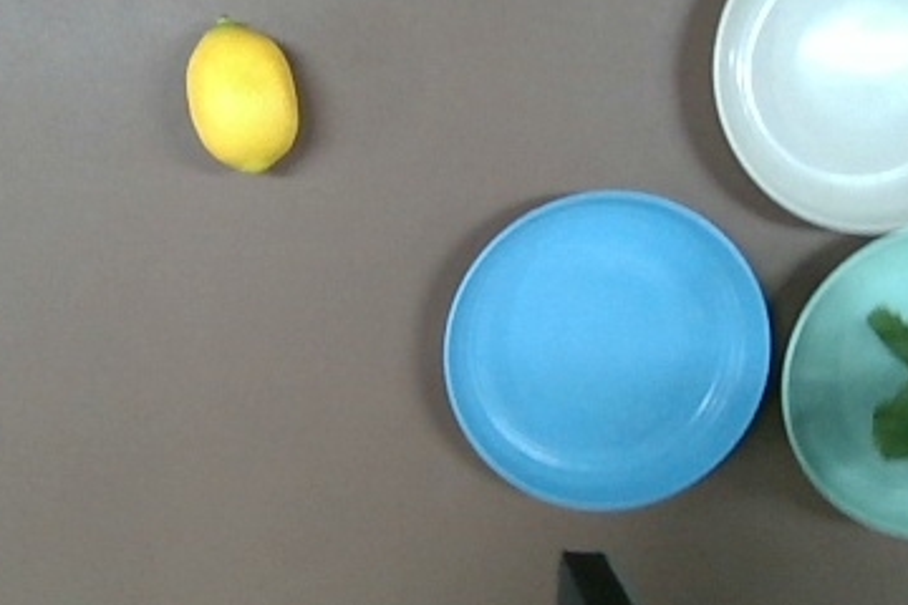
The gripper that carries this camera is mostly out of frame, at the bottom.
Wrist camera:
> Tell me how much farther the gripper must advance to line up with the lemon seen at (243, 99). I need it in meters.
The forward offset of the lemon seen at (243, 99) from the gripper's fingertips along the approach axis is 0.392 meters.
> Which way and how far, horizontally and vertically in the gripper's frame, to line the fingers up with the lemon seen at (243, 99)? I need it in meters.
To center the lemon seen at (243, 99) on the tool axis, the gripper moves 0.040 meters left and 0.101 meters up.
